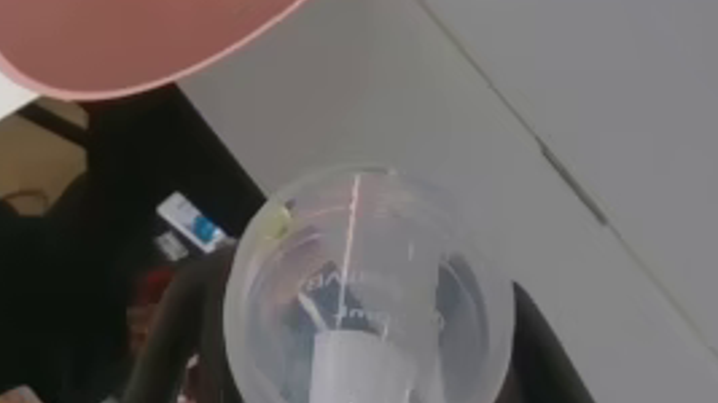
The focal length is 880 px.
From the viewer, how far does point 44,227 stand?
46.73 inches

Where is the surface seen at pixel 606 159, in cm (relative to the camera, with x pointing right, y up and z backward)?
(10.3, 1.6, -38.7)

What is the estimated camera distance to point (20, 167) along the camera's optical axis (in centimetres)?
133.3

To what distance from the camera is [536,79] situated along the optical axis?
0.395 metres

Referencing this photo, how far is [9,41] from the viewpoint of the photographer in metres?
0.199

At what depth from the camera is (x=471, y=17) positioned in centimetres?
40.9

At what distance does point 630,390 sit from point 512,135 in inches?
5.81

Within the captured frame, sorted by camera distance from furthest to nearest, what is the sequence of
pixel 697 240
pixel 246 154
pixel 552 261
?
pixel 246 154 → pixel 552 261 → pixel 697 240

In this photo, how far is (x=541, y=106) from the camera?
0.403 meters

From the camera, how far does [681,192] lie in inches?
14.18

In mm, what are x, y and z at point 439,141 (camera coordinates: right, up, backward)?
(42, 31, -480)

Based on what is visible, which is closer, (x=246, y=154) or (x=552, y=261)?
(x=552, y=261)

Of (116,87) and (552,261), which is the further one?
(552,261)

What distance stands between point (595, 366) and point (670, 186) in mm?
141

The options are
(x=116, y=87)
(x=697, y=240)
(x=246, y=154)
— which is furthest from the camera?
(x=246, y=154)

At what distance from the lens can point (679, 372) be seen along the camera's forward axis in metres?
0.416

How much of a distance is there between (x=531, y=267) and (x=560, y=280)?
0.062ft

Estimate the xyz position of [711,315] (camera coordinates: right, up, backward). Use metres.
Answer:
(0.148, -0.050, -0.382)

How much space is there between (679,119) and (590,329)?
148 millimetres

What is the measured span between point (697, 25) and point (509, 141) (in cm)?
12.7

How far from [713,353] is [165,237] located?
2.777 ft

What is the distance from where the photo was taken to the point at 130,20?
24.8 cm
